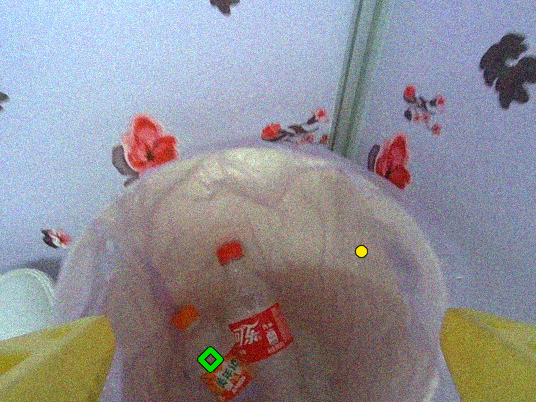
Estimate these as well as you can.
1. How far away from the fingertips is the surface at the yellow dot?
22.3 centimeters
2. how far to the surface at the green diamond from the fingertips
28.7 centimeters
